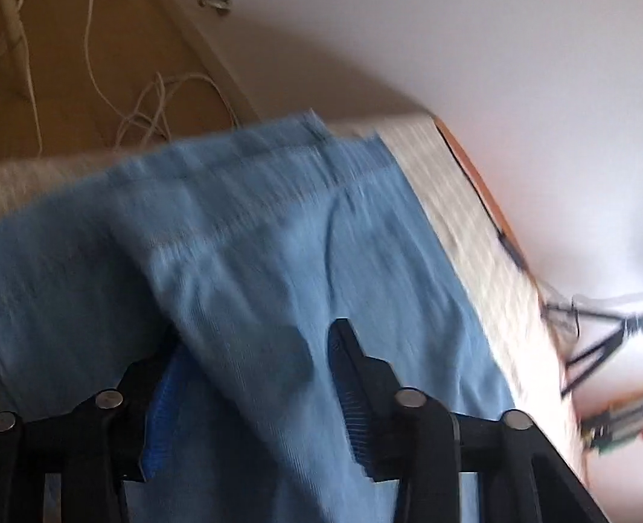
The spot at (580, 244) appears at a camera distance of 501 mm.
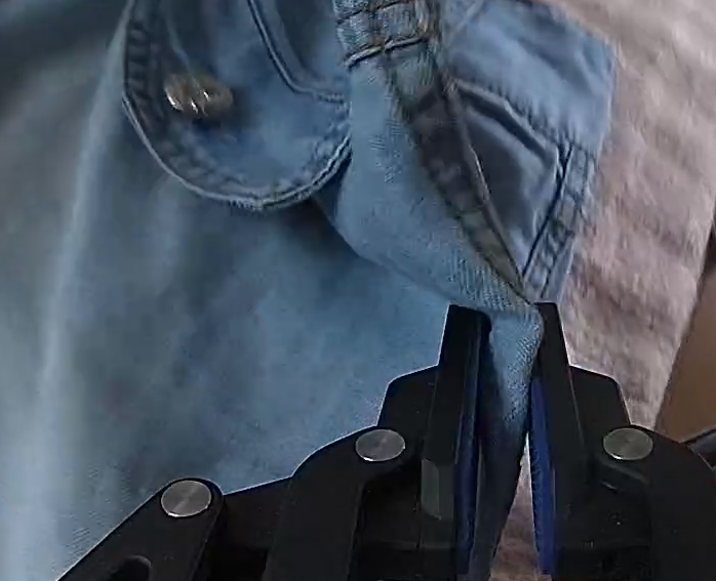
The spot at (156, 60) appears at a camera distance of 146 mm.
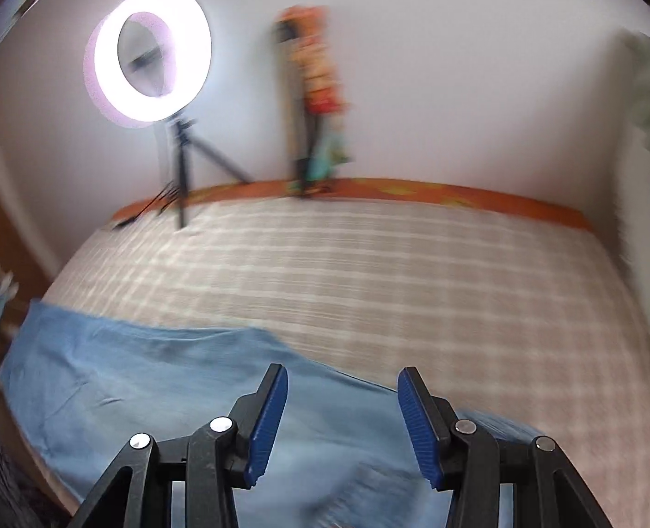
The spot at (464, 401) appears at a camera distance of 208 mm.
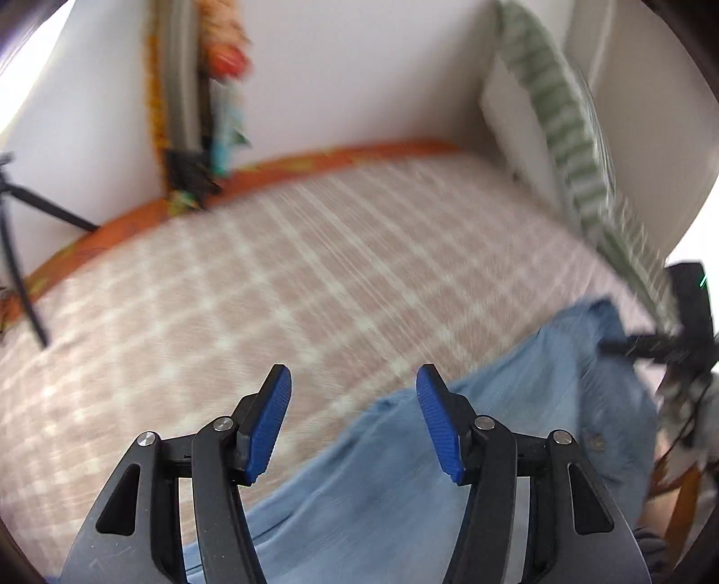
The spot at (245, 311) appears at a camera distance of 212 mm.
